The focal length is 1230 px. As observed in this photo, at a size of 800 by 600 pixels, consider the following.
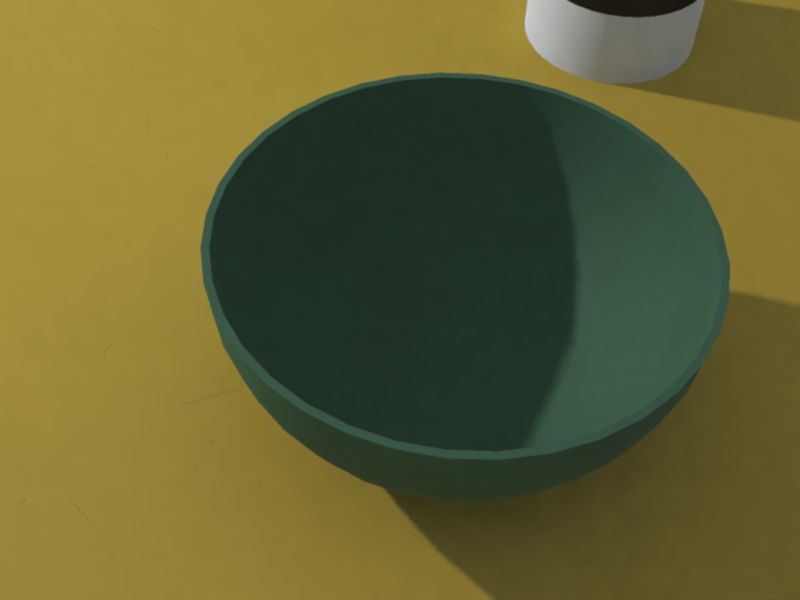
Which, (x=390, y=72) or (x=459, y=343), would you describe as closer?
(x=459, y=343)

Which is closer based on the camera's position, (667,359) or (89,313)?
(667,359)

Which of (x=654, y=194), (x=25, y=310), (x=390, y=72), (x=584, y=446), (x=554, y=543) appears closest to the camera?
(x=584, y=446)

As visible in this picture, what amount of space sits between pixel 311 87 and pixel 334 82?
0.01 meters

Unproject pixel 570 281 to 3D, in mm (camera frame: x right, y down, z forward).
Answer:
(70, -8, 502)

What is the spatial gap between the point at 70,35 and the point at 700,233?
34.7cm

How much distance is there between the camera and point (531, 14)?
0.62 metres

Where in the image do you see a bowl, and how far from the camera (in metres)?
(463,282), 0.514 metres

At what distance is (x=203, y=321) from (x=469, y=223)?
4.64 inches

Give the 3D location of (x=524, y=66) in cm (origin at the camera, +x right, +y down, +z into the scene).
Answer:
(6.3, -11.8, 62.1)

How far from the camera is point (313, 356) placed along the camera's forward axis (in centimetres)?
47.9

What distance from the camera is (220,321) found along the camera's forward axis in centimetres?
40.1

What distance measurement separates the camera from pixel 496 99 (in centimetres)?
49.2

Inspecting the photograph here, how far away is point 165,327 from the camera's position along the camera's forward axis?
19.73 inches

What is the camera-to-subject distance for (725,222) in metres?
0.55

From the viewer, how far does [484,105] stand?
49.5 centimetres

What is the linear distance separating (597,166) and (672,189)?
0.125 feet

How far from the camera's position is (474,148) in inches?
19.94
